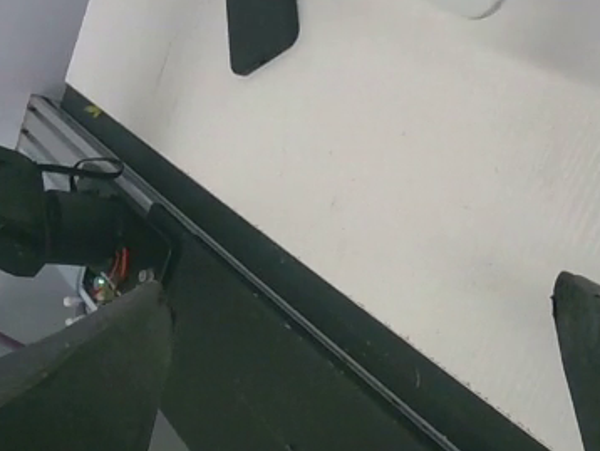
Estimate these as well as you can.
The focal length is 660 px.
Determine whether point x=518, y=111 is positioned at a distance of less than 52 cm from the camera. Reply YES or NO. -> YES.
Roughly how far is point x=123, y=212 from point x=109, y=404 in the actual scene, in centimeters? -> 48.1 cm or so.
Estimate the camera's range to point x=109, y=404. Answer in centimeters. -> It's about 11.7 cm away.
